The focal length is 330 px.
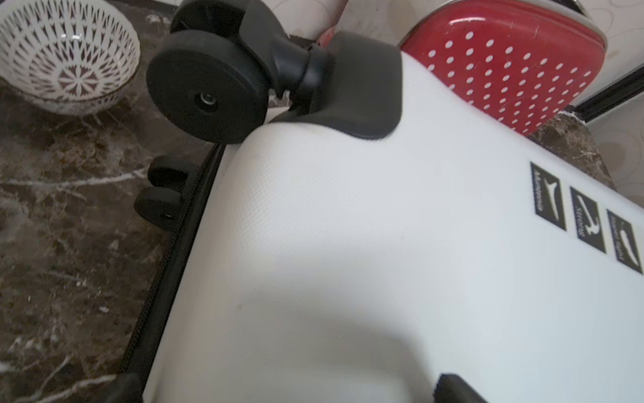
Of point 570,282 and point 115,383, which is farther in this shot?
point 570,282

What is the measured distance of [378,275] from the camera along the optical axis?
10.7 centimetres

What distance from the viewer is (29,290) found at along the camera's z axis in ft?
0.767

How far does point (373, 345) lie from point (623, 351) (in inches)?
4.80

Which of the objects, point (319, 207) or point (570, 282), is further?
point (570, 282)

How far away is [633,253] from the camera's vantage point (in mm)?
186

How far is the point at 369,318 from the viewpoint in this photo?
100 millimetres

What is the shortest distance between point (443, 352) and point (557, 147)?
25.79 inches

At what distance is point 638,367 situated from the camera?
0.497 ft

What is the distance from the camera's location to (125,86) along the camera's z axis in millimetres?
268

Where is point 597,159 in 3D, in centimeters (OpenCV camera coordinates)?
(50.5, -7.3, 68.1)

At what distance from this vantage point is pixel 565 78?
14.98 inches

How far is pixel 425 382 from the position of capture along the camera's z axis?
101 mm

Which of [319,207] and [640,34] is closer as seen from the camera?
[319,207]

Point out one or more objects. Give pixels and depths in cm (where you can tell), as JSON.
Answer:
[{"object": "patterned bowl", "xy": [60, 54], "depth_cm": 28.9}, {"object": "zipper band", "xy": [174, 261]}]

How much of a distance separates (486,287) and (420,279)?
0.030 metres

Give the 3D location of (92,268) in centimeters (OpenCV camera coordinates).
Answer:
(-19.0, 5.2, 25.7)

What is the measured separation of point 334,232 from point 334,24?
0.455m
